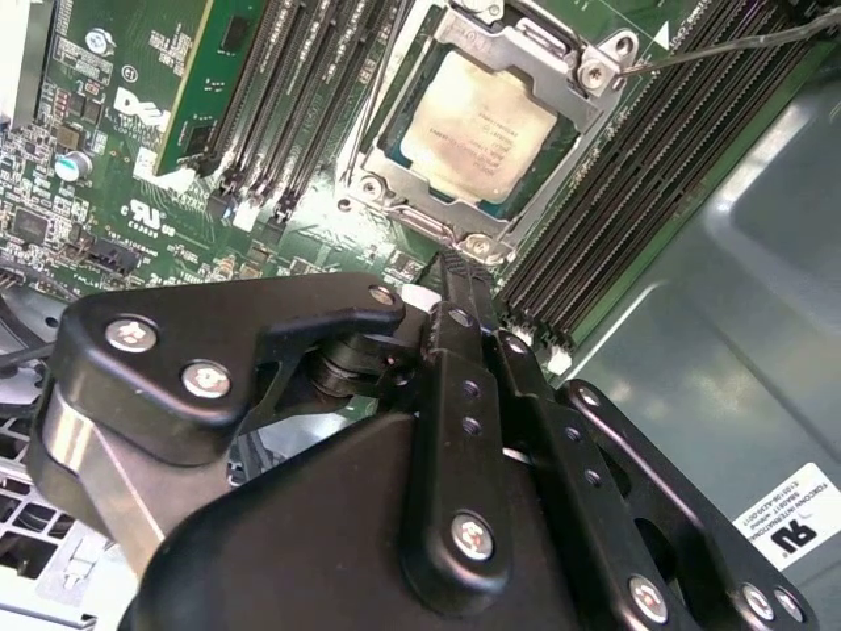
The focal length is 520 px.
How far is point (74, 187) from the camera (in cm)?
19.1
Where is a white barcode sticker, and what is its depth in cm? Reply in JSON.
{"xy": [795, 518], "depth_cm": 12.5}
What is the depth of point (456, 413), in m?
0.084
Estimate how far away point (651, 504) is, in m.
0.100
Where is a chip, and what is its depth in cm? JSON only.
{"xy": [477, 132], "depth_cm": 17.5}
